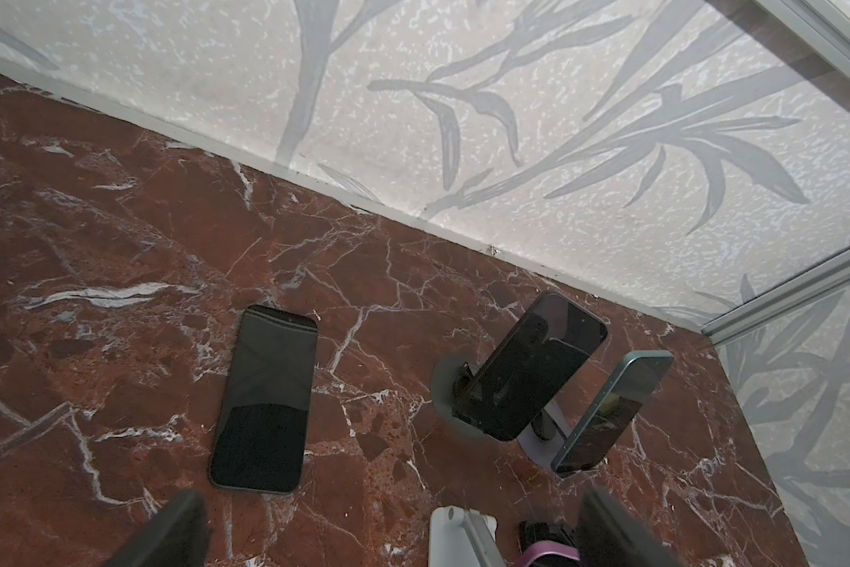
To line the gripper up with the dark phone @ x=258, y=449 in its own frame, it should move 104 millimeters to the left and 201 millimeters down.
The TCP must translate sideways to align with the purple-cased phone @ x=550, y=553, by 96 millimeters to the right.
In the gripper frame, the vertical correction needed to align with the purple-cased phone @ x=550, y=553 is 181 millimeters down.
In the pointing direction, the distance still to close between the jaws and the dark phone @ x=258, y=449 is 199 millimeters.
